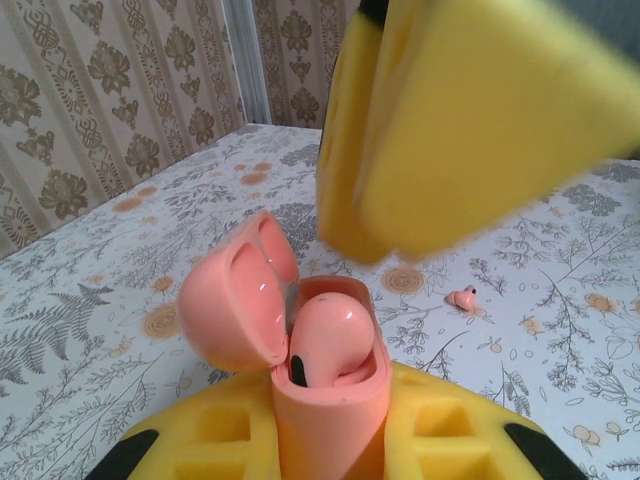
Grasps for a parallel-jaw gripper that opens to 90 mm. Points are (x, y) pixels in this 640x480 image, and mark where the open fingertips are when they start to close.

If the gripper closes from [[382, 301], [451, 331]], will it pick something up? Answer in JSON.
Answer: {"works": false, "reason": "misses"}

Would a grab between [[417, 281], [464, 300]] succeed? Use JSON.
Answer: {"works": false, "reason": "finger_hits_object"}

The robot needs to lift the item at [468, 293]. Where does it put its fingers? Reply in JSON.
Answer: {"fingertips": [[441, 297], [486, 306]]}

